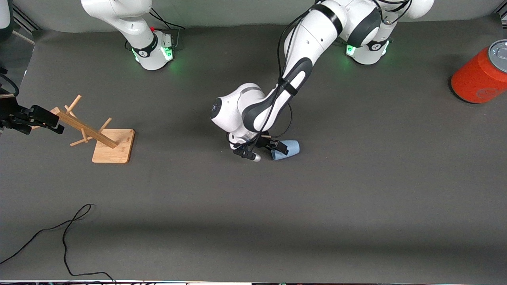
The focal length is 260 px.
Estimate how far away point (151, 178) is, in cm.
107.2
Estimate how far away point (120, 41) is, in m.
1.335
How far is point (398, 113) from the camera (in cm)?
112.9
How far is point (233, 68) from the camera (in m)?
1.240
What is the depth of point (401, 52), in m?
1.244
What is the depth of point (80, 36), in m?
1.365
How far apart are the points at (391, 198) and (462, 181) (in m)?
0.288
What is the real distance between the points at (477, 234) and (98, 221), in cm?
143.3
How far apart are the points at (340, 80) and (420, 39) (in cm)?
47.1
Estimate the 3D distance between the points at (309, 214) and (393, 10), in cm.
79.1
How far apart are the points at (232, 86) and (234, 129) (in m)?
0.449
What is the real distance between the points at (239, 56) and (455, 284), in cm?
125.5
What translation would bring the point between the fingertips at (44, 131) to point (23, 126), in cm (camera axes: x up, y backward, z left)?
1.2, 1.0, 4.4
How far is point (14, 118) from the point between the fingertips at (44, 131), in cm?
9.5
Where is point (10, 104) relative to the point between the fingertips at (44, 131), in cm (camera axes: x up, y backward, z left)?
5.0, 12.0, -2.6
